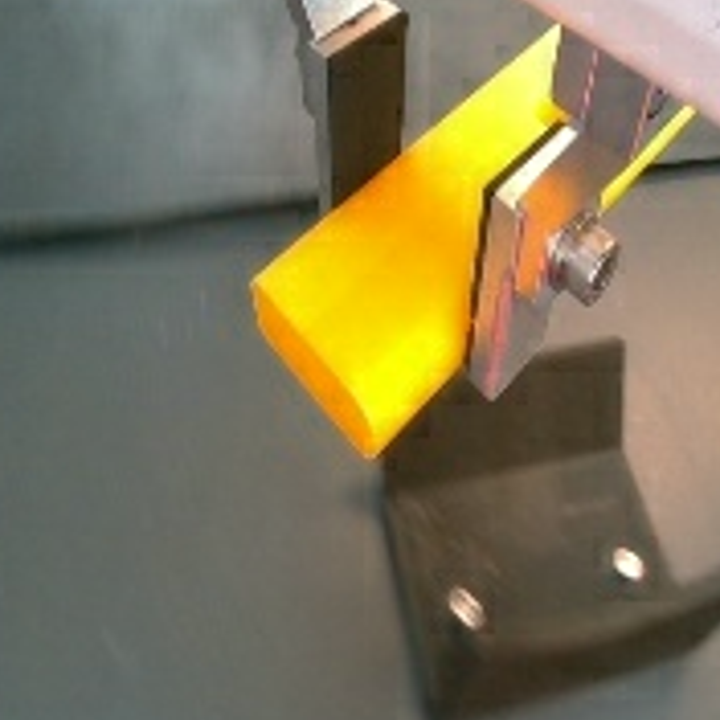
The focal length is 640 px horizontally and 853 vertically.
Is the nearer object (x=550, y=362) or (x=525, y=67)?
(x=525, y=67)

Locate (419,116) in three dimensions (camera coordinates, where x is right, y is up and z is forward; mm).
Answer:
(35, 105, 375)

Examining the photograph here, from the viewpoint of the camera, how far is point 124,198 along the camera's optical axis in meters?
0.347

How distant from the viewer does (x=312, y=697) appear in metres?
0.247

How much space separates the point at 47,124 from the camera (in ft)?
1.106

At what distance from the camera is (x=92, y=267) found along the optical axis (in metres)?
0.343

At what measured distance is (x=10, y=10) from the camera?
330 mm

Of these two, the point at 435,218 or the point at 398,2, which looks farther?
the point at 398,2

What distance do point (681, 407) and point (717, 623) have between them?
0.355 feet

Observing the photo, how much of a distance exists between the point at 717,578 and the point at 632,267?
0.622 feet

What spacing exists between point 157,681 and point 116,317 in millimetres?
145

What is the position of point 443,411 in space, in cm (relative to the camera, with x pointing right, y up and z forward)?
(3.7, -1.7, 28.1)

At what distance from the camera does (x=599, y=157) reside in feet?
0.366

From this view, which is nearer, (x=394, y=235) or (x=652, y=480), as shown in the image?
(x=394, y=235)

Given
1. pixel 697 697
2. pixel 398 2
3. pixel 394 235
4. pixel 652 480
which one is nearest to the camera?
pixel 394 235

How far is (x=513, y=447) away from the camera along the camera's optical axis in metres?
0.291

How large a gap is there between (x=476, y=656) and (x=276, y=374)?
0.161m

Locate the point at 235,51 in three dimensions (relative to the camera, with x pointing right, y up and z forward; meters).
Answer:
(-0.066, 0.124, 0.352)

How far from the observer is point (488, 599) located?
26.3cm

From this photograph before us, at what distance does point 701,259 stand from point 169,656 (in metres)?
0.337

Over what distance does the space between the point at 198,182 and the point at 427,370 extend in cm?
25.5

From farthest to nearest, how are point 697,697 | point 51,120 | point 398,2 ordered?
point 398,2
point 51,120
point 697,697

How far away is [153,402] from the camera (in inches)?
12.05
